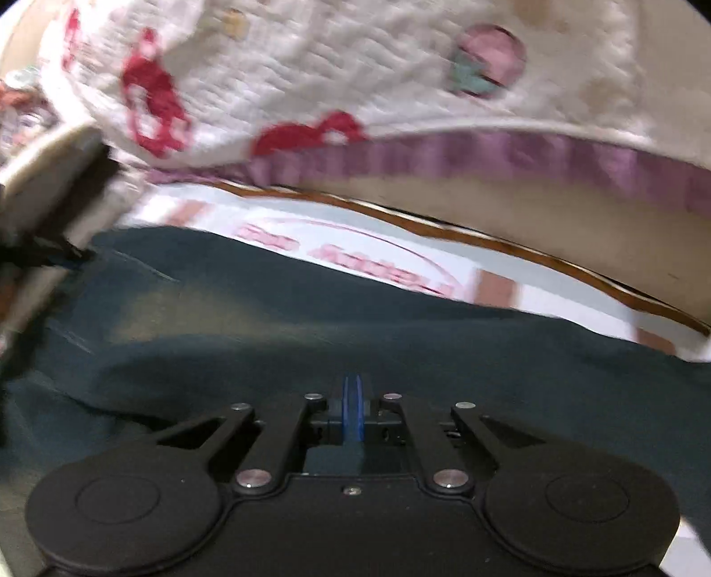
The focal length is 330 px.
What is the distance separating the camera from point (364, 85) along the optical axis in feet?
0.906

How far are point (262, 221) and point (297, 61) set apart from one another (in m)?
0.237

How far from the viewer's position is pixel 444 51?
22.4 centimetres

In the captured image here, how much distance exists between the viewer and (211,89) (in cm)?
33.6

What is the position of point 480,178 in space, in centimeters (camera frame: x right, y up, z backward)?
(12.0, 10.7, -29.3)

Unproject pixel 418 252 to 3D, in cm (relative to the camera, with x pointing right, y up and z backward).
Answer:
(7.3, 4.2, -38.4)

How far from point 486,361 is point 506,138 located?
19.8cm

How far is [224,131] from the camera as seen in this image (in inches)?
14.88

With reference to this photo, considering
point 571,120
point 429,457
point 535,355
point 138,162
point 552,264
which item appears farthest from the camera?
point 138,162

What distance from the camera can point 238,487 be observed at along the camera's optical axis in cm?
5.1

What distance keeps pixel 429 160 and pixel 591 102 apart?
172 millimetres

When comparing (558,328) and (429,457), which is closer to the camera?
(429,457)

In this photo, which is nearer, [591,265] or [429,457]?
[429,457]

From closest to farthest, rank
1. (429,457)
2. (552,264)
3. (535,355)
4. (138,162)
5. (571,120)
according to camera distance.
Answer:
1. (429,457)
2. (571,120)
3. (535,355)
4. (552,264)
5. (138,162)

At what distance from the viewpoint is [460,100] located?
0.253 m

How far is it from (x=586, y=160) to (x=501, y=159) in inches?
3.23

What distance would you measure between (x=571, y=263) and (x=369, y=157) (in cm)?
25.5

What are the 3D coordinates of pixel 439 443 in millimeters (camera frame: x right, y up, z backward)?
(19, -35, -68)

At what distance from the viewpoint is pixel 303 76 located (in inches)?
11.30

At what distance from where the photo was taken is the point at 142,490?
0.142 feet

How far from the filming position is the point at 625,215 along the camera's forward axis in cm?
23.7

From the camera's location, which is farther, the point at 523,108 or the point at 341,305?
the point at 341,305

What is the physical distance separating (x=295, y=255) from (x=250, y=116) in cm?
18.3
